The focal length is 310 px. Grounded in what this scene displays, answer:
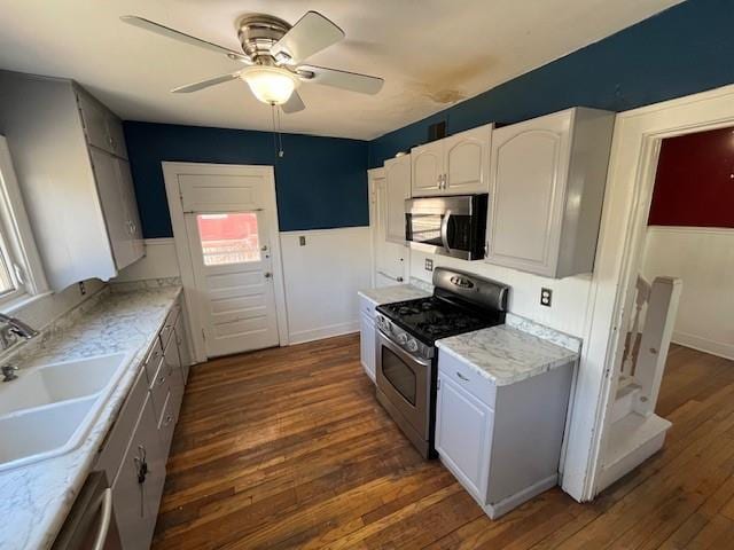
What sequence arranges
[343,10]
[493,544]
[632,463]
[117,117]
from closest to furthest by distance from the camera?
1. [343,10]
2. [493,544]
3. [632,463]
4. [117,117]

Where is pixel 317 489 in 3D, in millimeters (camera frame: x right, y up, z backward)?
(-305, -1314, -1873)

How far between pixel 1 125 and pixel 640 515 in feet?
13.7

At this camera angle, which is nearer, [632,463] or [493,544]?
[493,544]

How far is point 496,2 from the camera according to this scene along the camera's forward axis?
119cm

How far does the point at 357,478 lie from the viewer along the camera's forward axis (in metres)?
1.94

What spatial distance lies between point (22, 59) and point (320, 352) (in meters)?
3.11

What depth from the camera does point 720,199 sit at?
3.04m

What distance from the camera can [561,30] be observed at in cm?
138

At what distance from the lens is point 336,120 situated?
2.84 m

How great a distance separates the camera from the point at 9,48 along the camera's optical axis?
146 cm

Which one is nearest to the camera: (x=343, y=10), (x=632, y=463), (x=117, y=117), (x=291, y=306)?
(x=343, y=10)

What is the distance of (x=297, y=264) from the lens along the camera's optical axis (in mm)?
3662

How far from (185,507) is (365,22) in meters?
2.67

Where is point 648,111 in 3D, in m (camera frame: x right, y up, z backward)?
(1.20, 0.70, -1.30)

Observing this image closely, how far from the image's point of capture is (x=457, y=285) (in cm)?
240

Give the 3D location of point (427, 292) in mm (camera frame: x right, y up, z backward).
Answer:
(564, -167, -2871)

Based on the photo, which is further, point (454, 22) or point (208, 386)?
point (208, 386)

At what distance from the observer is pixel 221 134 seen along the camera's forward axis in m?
3.07

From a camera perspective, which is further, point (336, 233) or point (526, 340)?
point (336, 233)

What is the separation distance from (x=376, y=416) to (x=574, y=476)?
133 centimetres

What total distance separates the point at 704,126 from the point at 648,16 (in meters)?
0.53

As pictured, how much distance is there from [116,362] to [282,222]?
7.07 feet
